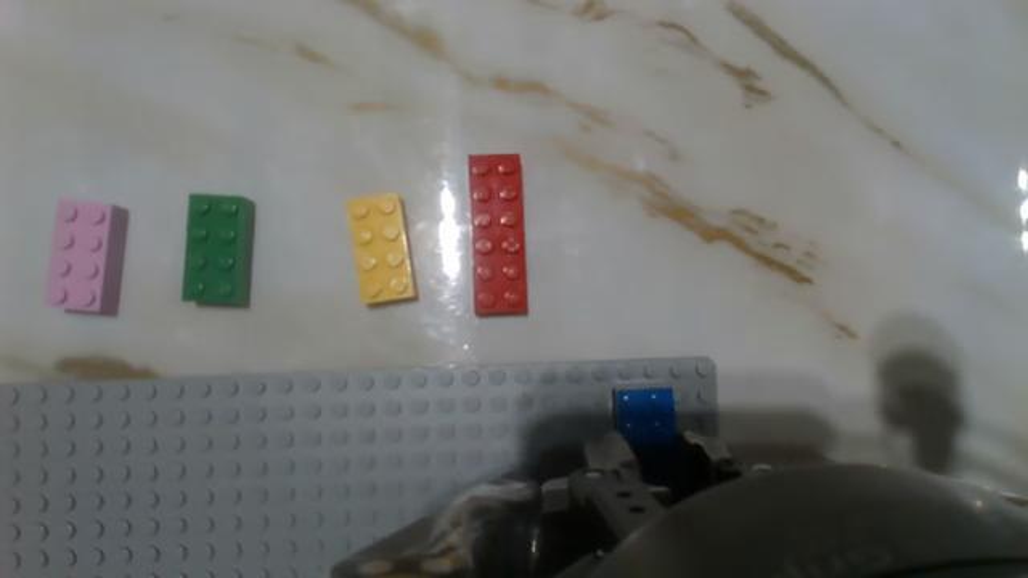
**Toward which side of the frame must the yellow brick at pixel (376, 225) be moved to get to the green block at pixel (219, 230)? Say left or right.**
left

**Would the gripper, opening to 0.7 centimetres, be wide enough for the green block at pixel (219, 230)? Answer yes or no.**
No

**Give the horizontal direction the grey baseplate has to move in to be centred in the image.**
right

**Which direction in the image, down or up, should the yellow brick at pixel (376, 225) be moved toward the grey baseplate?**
down

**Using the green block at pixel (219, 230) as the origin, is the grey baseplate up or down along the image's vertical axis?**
down

